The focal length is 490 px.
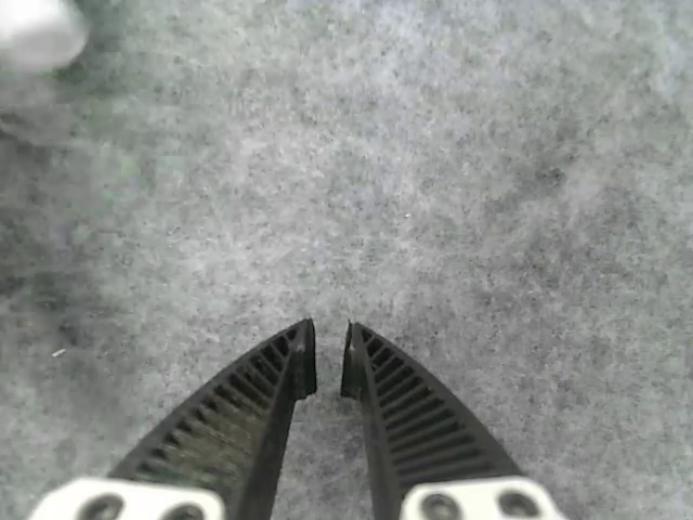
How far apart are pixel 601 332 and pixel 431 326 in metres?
0.052

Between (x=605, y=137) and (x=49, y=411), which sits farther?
(x=605, y=137)

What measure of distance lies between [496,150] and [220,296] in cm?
9.1

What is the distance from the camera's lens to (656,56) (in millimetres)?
155

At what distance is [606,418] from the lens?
0.144 m

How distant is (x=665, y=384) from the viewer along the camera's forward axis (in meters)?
0.147

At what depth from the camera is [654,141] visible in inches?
6.00

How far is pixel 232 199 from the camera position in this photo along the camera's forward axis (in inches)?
5.38

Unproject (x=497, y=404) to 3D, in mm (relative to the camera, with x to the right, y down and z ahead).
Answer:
(40, 41, 140)

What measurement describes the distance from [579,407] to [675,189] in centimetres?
7.4

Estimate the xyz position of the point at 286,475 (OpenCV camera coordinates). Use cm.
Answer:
(-1.9, 5.8, 13.2)

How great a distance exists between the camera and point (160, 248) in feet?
0.438

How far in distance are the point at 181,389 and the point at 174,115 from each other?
0.247 ft

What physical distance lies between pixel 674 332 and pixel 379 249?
0.306ft

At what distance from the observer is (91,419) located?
128mm

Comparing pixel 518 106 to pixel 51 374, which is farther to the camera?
pixel 518 106

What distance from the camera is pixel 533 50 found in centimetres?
15.0

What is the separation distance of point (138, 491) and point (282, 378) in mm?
38

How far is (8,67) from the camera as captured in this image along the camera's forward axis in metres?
0.132

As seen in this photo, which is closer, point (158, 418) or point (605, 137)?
point (158, 418)

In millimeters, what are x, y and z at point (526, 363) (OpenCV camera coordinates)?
(49, 30, 142)
